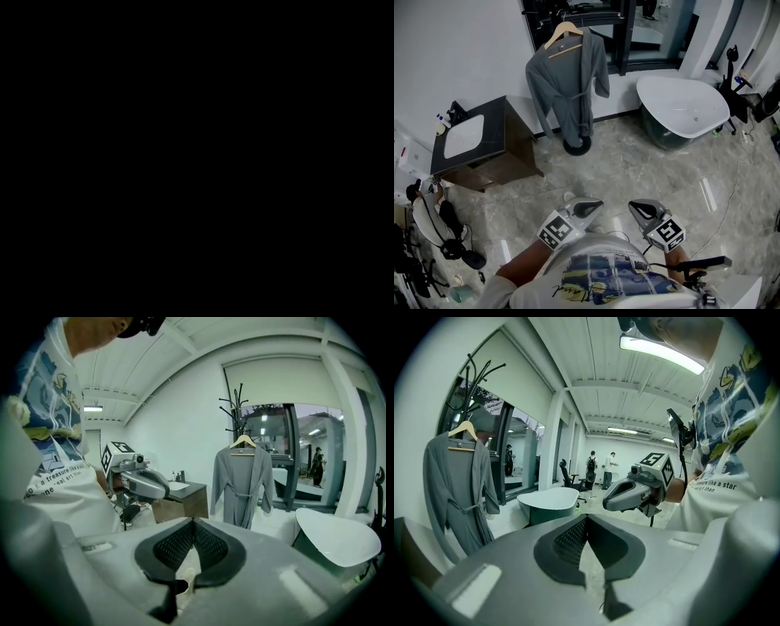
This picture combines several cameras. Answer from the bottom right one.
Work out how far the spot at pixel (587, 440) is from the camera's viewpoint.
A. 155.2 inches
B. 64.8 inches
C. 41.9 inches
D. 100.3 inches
A.
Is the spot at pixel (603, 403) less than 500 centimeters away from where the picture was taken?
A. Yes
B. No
A.
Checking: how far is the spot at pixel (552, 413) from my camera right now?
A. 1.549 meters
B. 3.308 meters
A.
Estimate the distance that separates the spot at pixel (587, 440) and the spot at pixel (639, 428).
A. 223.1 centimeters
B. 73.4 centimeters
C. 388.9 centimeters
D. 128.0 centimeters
A.
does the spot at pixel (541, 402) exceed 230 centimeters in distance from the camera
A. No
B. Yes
A.
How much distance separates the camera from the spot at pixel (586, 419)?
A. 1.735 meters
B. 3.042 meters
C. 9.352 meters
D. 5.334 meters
B.
